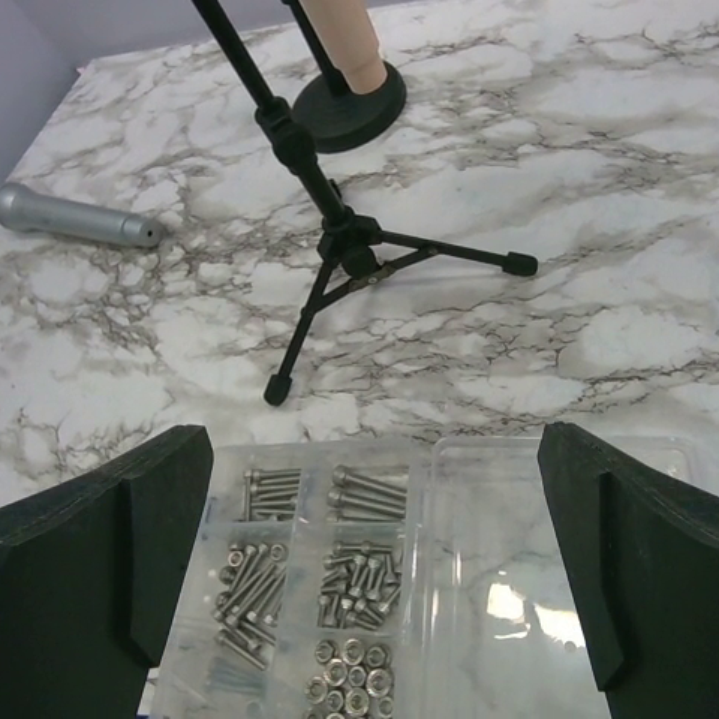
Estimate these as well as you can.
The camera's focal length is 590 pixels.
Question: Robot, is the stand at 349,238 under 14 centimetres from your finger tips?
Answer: no

